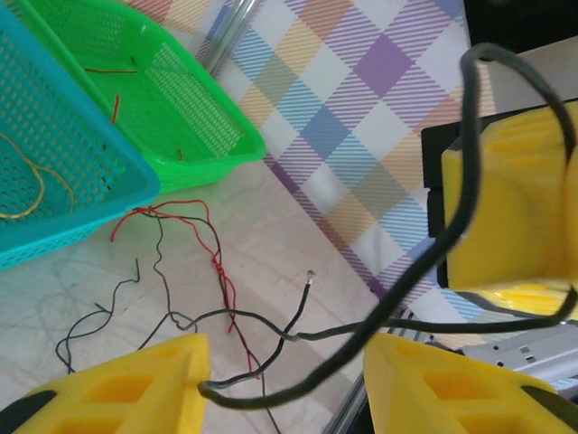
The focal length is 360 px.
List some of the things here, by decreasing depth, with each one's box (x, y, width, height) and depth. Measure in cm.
plaid tablecloth: [125, 0, 383, 322], 74.3 cm
green plastic basket: [5, 0, 261, 193], 65.1 cm
blue plastic basket: [0, 0, 160, 269], 38.3 cm
thin black wire: [55, 259, 86, 115], 30.1 cm

